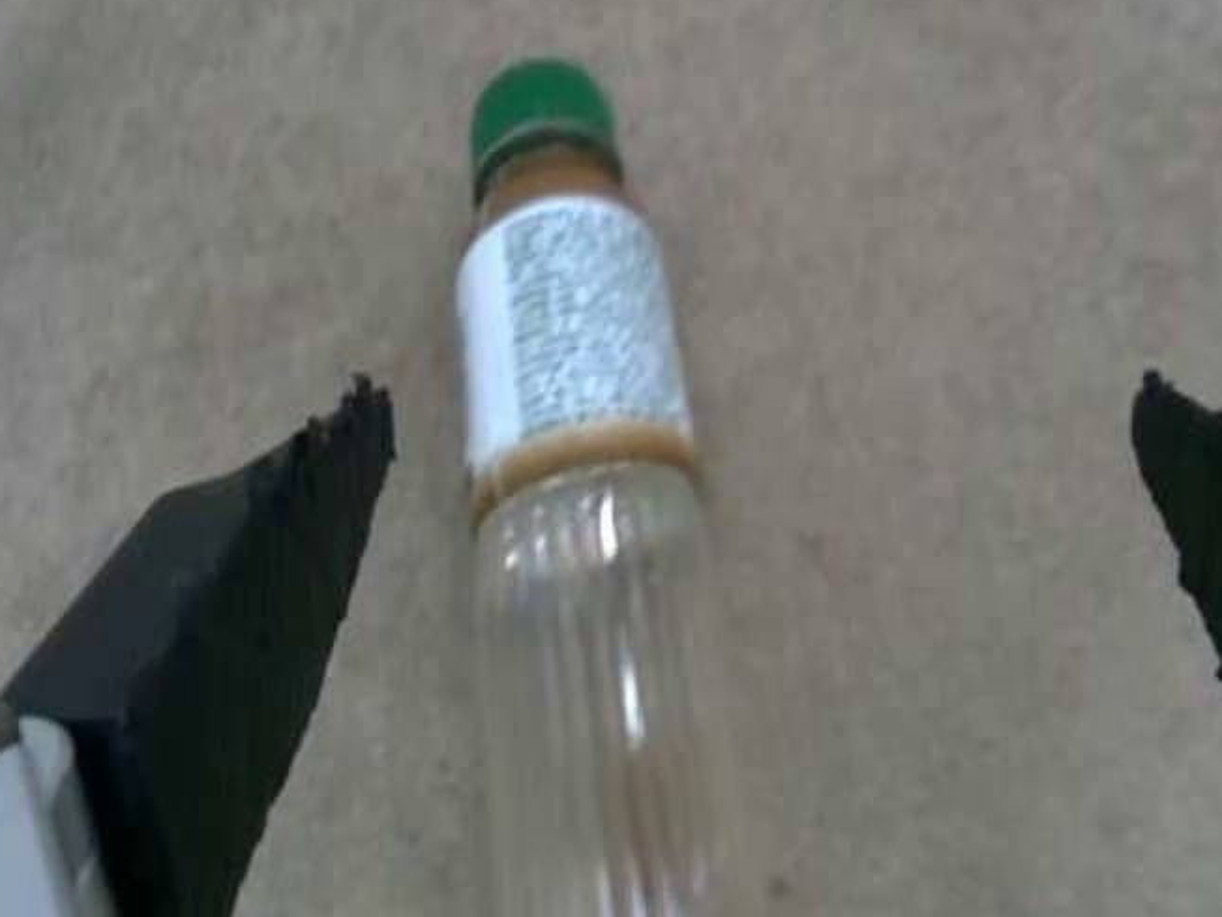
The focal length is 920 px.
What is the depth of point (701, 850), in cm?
19.2
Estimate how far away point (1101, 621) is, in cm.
21.2
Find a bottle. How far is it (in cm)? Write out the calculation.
Position in the image: (583, 503)
Opposite edges: (475, 541), (701, 528)
Size in the image = √((701 − 475)² + (541 − 528)²) = 226 px
Real size ≈ 4.9 cm
Distance from the camera = focal length × real size / size in the image = 920 × 4.9 / 226 = 19.9 cm
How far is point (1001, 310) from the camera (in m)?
0.241
